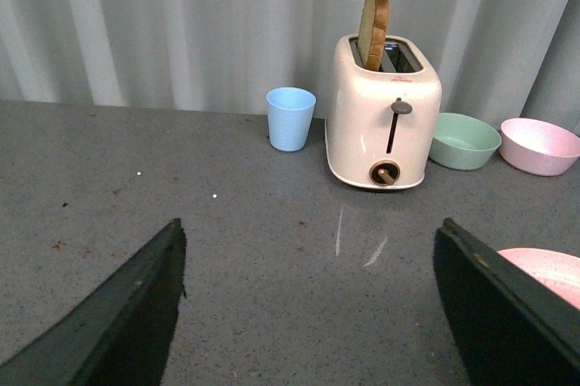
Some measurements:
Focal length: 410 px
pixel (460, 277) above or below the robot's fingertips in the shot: Below.
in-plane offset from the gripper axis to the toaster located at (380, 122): Right by 5 inches; down by 6 inches.
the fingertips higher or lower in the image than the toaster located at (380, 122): Lower.
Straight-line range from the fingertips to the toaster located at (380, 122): 17 inches.
